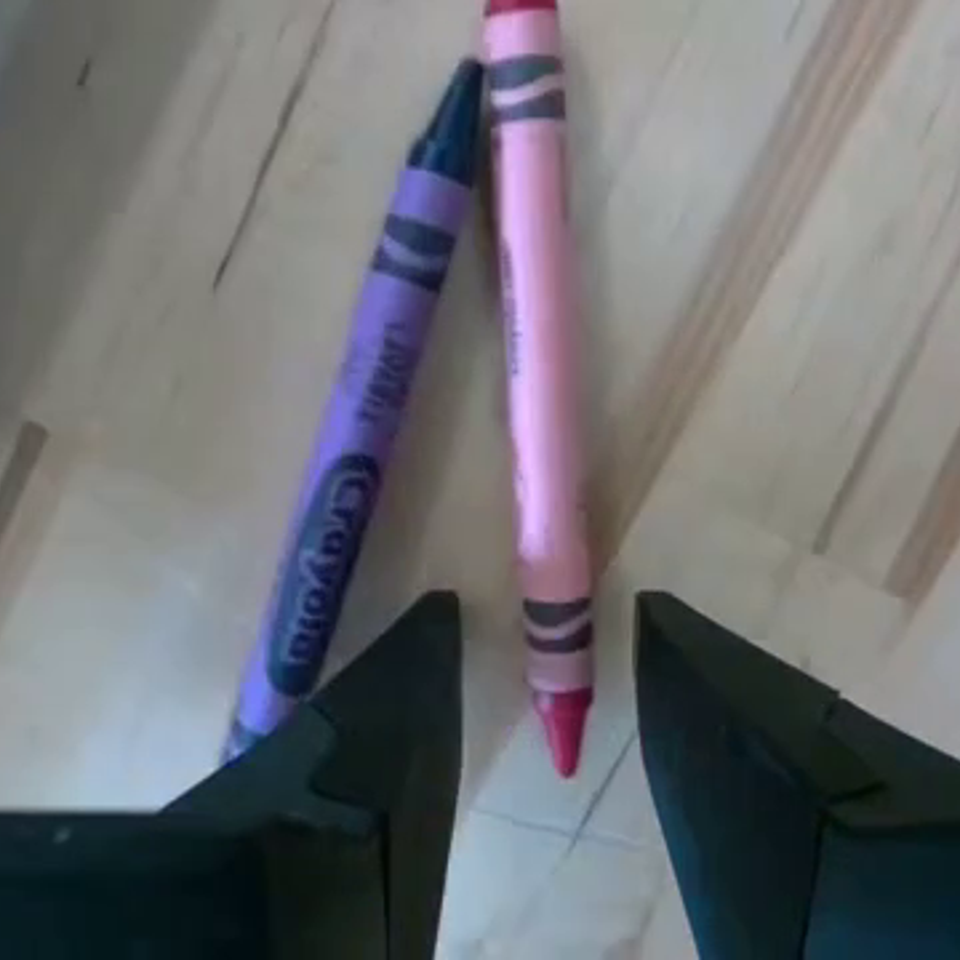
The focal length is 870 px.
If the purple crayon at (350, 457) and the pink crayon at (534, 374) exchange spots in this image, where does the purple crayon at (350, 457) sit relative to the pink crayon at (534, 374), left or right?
Right
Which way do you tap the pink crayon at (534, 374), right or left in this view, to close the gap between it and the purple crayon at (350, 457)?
Left
